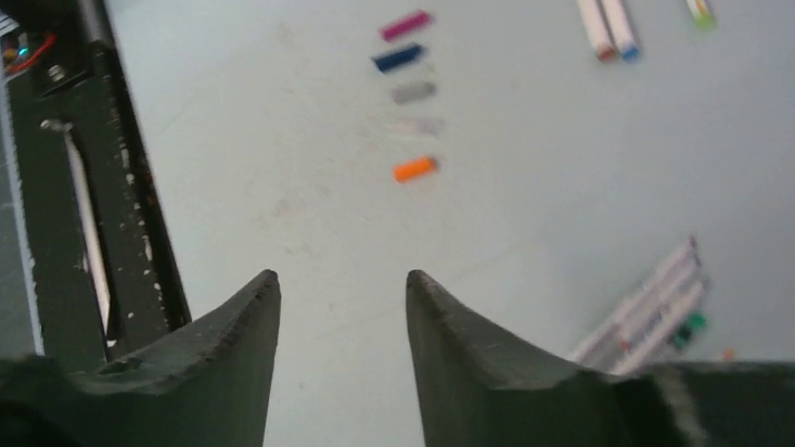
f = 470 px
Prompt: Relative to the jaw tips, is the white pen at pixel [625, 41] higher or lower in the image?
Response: higher

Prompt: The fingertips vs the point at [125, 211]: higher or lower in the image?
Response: lower

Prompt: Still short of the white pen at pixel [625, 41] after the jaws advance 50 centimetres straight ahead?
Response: no

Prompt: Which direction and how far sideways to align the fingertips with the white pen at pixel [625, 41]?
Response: right 21.9 centimetres

